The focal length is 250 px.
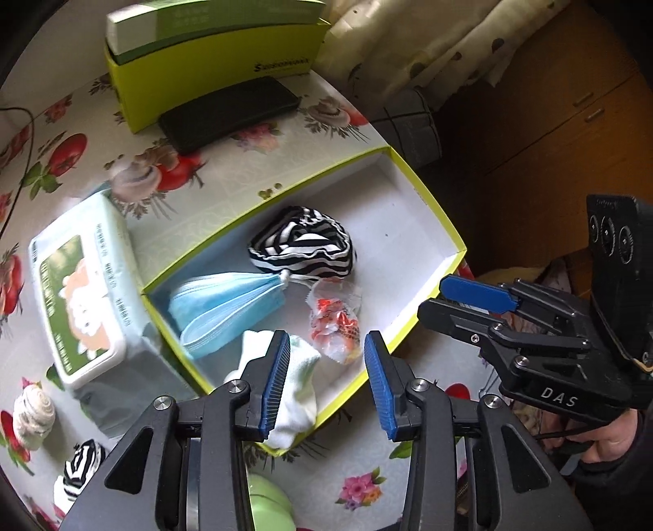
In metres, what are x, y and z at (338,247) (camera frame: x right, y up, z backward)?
(0.010, 0.020, -0.190)

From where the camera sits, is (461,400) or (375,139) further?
(375,139)

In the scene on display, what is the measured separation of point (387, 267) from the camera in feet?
0.812

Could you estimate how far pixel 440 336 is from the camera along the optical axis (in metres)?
0.258

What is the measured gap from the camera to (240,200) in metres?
0.215

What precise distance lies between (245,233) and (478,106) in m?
0.856

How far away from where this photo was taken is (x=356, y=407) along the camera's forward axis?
0.679 feet

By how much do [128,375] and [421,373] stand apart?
26.0 centimetres

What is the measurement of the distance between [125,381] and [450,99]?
98.6 cm

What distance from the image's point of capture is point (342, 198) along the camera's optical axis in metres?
0.249

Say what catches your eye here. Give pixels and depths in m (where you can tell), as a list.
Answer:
- rolled white sock (33, 413)
- blue face mask (225, 304): 0.160 m
- black case (229, 112): 0.223 m
- black-and-white striped cloth (304, 245): 0.191 m
- lime box (212, 61)
- striped cloth roll (80, 466)

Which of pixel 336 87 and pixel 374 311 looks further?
pixel 336 87

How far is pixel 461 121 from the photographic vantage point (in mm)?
644

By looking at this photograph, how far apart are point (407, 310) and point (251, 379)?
192 mm

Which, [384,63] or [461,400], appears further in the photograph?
[384,63]

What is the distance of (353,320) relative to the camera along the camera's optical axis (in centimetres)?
18.3

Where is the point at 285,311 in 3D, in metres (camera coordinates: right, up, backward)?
(-0.033, -0.030, -0.202)

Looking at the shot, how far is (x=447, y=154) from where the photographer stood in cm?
73.6
